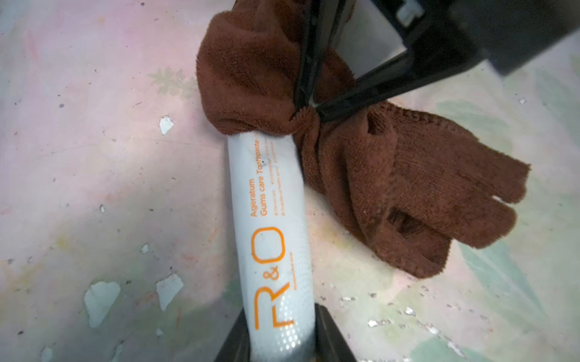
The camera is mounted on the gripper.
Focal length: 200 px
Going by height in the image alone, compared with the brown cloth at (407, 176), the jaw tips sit lower.
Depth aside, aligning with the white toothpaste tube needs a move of 0.2 inches left and 1.2 inches up.
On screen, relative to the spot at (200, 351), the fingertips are higher.
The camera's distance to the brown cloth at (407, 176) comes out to 3.9 inches.
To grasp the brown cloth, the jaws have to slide right.
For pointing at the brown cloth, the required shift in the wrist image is up.
